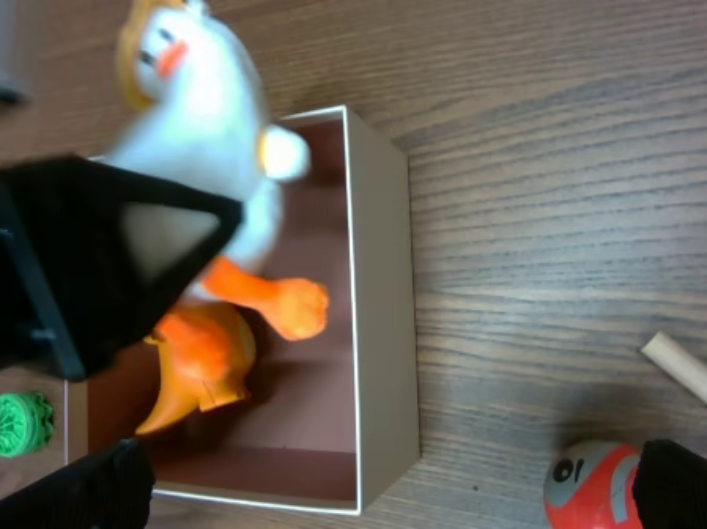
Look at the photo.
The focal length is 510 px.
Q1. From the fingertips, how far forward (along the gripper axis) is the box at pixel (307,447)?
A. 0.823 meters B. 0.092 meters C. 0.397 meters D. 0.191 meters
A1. D

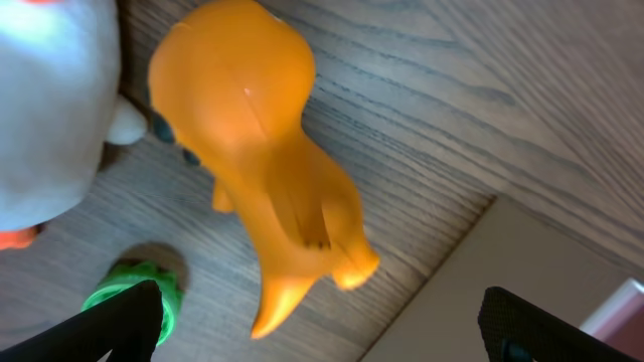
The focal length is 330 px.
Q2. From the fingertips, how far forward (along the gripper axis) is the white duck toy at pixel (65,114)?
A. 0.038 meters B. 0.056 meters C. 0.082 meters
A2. B

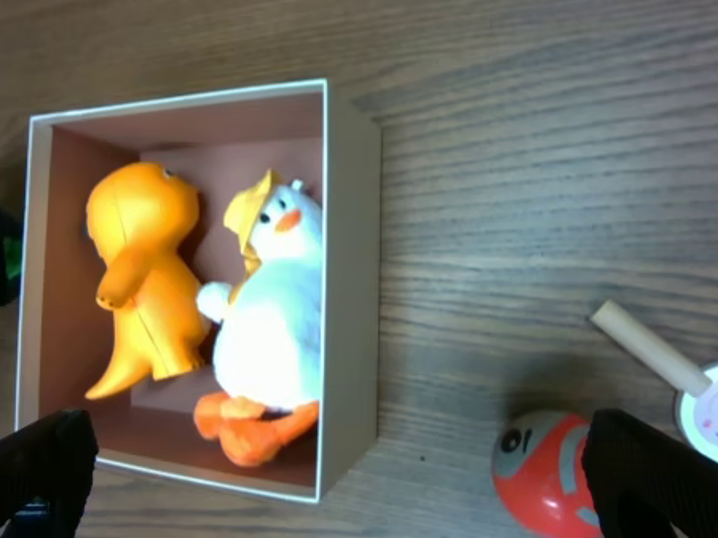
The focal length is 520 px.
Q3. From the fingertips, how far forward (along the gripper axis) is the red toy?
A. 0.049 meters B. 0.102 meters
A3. B

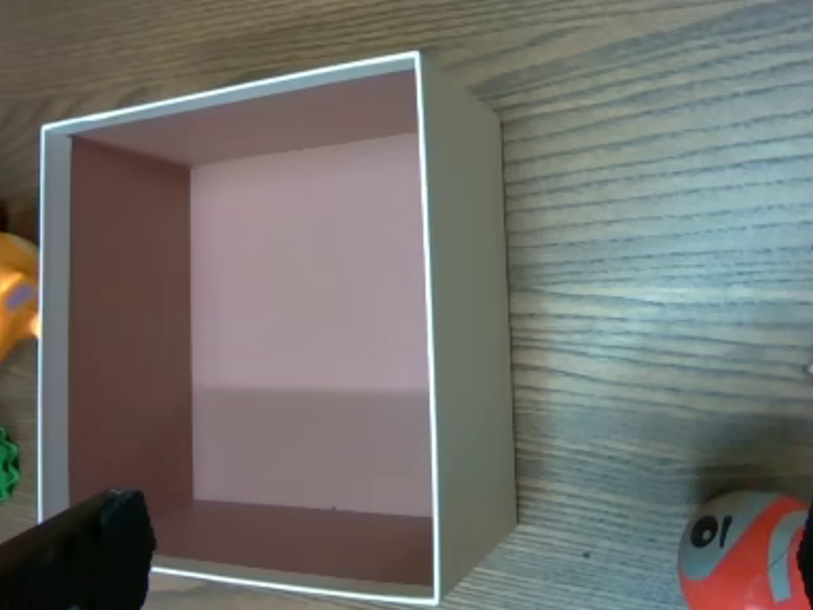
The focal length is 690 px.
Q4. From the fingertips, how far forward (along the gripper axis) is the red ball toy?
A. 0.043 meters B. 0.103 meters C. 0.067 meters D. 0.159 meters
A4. B

